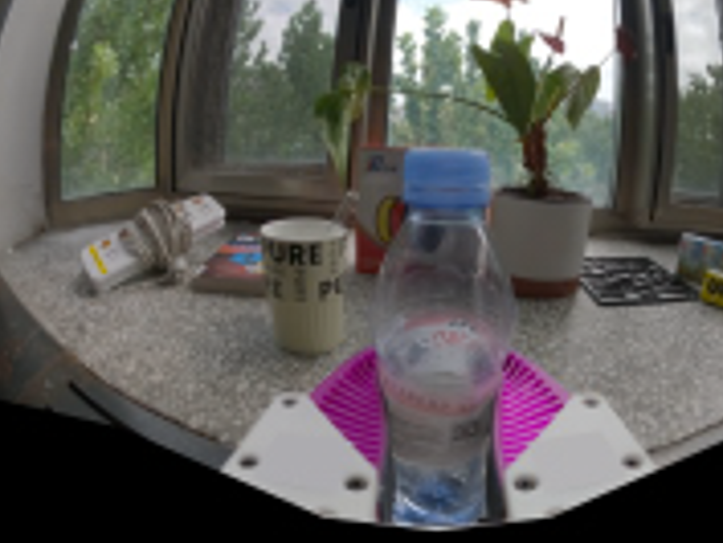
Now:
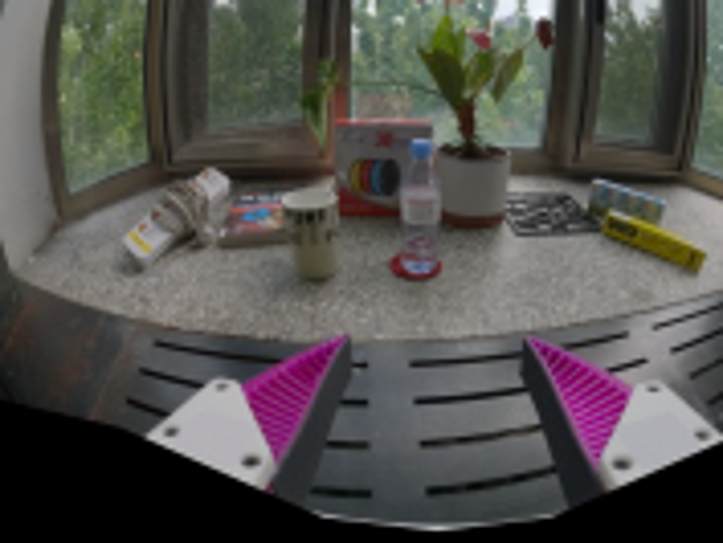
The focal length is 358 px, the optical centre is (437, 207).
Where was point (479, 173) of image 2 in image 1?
[553, 219]
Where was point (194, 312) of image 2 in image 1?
[124, 362]
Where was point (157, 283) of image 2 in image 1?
[102, 314]
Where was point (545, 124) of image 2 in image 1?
[614, 179]
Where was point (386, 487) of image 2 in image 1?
out of view
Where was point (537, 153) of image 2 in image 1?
[606, 212]
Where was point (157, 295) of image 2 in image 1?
[95, 328]
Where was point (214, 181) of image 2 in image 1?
[206, 209]
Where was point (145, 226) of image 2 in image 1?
[108, 244]
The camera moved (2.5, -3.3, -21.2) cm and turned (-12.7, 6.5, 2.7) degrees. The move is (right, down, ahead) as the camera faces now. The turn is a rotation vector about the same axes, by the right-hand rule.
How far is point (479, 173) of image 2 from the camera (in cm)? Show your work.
In image 1: (553, 219)
Lens distortion: small
Without the rotation = (553, 219) rotated by (12.7, -6.5, -2.7) degrees = (510, 135)
Shift in y = 135 − 173 = -38 px
Pixels from centre = 135 − 207 = -72 px
Depth = (focal length × move down − pixels from centre × move ahead) ÷ shift = (358 × (-3.3) − (-72) × (-21.2)) ÷ (-38) = (-1181.4 − 1526.4) ÷ (-38) = -2707.8 ÷ (-38) = 71.3 cm
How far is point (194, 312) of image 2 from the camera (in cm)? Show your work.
In image 1: (124, 362)
Lens distortion: too large to triangulate
Depth ≈ 43.2 cm
